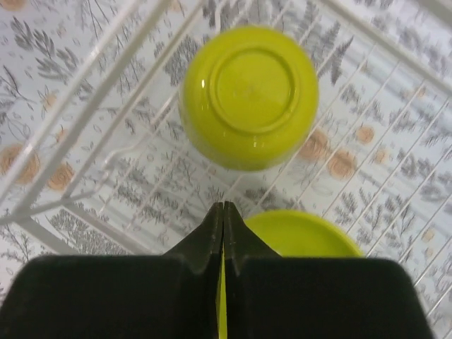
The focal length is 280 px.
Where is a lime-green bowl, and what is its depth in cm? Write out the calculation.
Position in the image: (248, 97)
Edges: (224, 166), (273, 30)
Size in the image = √((273 - 224)² + (166 - 30)²) = 145 px
Real size ≈ 10.2 cm
Depth = focal length × real size / size in the image = 280 × 10.2 / 145 = 19.7 cm
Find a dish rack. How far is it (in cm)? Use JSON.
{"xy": [128, 192], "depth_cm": 27.7}
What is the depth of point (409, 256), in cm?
28.8
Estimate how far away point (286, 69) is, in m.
0.180
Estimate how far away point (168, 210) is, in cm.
27.9
